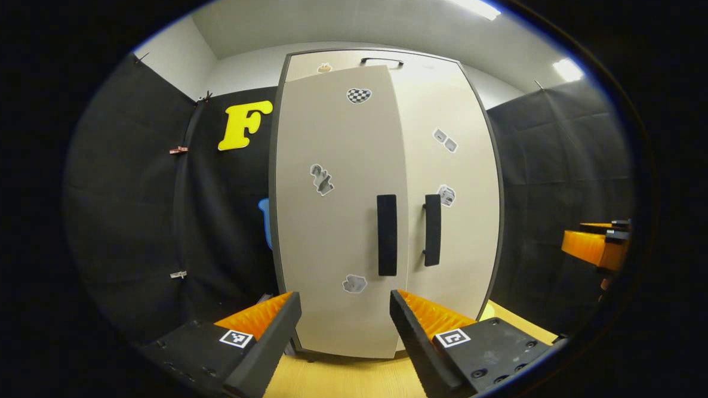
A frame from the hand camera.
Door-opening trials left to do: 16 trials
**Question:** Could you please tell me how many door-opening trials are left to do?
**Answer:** There are 16 trials left to do.

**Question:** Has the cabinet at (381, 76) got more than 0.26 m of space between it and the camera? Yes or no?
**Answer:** yes

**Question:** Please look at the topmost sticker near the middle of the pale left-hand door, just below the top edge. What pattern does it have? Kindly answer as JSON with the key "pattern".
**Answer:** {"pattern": "checkered"}

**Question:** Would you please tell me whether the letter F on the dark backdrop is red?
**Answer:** No, the letter F is yellow.

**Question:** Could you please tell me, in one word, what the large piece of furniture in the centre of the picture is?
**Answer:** Cabinet

